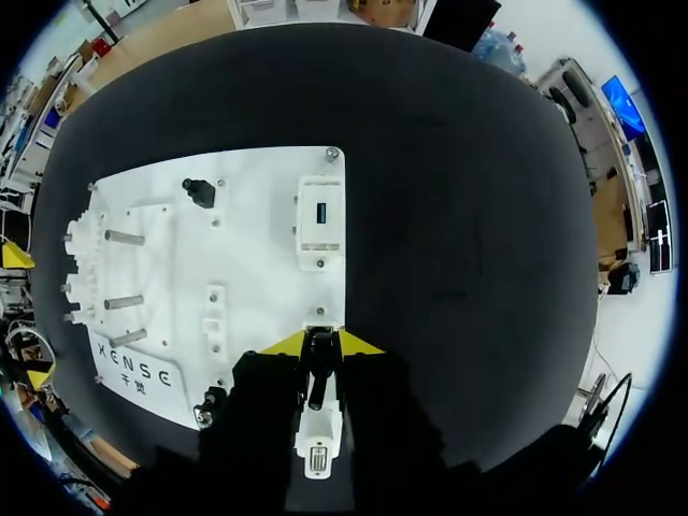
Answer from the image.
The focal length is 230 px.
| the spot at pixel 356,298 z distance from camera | 15.7 cm. |
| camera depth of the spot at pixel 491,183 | 16.8 cm. |
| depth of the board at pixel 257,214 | 15.3 cm. |
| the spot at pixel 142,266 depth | 14.3 cm. |
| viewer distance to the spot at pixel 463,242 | 16.3 cm. |
